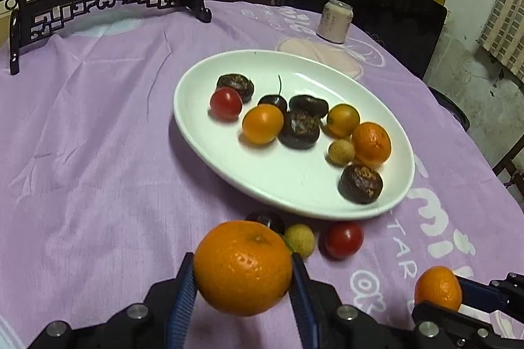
Query: Grasp planning: width of the orange mandarin at (x=242, y=268), in inches?
Result: 1.5 inches
Query: How far is the orange mandarin at (x=242, y=268) from where the picture was taken, in inches?
Result: 3.8 inches
